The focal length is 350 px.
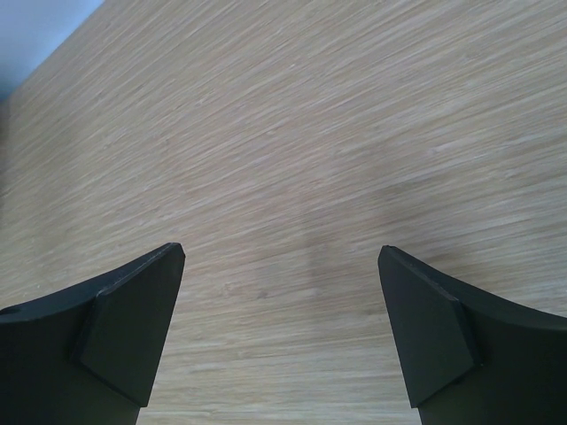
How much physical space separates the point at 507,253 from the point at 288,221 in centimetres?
13.6

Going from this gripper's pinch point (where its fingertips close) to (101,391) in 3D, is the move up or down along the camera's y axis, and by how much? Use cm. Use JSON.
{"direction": "down", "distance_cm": 2.7}

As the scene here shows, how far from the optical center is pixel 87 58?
49.2cm

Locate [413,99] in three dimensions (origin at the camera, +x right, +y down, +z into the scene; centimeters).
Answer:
(8.2, -7.2, 21.9)

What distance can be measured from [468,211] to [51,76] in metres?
0.635

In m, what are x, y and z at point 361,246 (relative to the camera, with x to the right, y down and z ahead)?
(0.049, 0.022, 0.219)

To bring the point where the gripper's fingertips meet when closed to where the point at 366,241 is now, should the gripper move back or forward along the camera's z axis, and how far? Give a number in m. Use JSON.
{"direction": "forward", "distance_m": 0.069}

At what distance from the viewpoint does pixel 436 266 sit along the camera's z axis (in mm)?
194

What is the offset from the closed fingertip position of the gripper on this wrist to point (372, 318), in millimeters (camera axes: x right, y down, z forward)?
(55, 46, 58)

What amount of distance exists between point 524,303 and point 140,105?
39.5 cm

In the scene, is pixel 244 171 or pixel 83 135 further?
pixel 83 135

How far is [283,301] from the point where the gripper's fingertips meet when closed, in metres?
0.103

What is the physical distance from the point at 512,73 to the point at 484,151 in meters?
0.046

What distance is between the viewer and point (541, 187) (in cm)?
17.4

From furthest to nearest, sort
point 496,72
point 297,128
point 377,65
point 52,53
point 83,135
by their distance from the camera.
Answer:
point 52,53, point 83,135, point 297,128, point 377,65, point 496,72

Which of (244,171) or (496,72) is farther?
(244,171)

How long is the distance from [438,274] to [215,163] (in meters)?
0.234

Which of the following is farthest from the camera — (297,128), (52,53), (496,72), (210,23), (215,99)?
(52,53)

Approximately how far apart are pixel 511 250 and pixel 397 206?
0.064 metres

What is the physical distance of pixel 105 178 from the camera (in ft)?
1.317

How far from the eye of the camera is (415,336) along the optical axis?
0.361 feet

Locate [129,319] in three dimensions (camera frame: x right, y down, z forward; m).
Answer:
(-0.046, 0.032, 0.101)

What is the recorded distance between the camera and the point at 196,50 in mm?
354

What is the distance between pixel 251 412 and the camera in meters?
0.240

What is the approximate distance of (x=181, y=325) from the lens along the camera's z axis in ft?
0.956

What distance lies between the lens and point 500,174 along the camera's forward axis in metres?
0.185

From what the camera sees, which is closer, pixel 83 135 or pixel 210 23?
pixel 210 23
